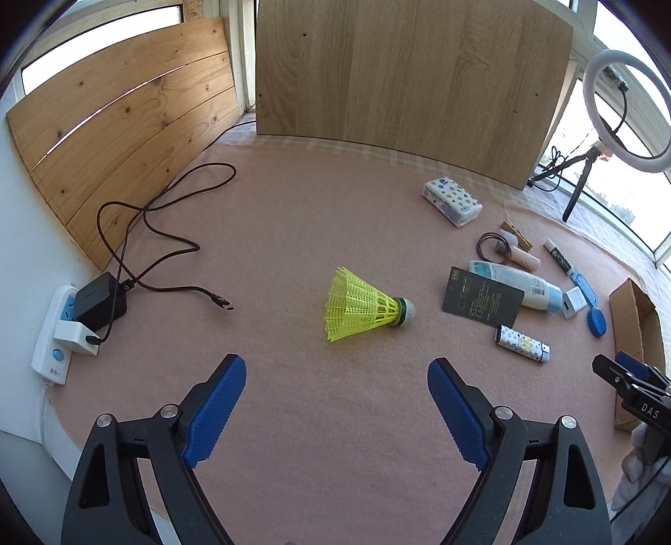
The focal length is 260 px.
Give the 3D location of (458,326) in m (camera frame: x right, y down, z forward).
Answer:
(0.129, 0.044, 0.253)

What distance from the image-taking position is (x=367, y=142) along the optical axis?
0.436 m

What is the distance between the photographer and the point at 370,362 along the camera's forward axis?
0.230 meters

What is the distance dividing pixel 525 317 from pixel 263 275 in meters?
0.321

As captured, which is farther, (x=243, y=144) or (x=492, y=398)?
(x=243, y=144)

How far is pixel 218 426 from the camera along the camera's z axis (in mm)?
77

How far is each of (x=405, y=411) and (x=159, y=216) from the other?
1.326ft

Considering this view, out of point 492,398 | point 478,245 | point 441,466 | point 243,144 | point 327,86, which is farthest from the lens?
point 243,144

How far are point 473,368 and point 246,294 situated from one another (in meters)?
0.246

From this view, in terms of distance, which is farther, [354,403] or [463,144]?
[463,144]

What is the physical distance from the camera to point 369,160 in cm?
40.4

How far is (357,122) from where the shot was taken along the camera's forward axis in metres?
0.406

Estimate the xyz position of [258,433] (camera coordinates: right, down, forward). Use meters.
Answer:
(-0.067, 0.127, 0.189)

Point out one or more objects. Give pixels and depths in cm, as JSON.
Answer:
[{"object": "yellow shuttlecock", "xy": [364, 309], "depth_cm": 20.8}]

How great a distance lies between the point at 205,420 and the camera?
69mm

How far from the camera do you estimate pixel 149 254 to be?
0.278m

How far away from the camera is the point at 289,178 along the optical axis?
362 millimetres

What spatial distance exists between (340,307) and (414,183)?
10.69 inches
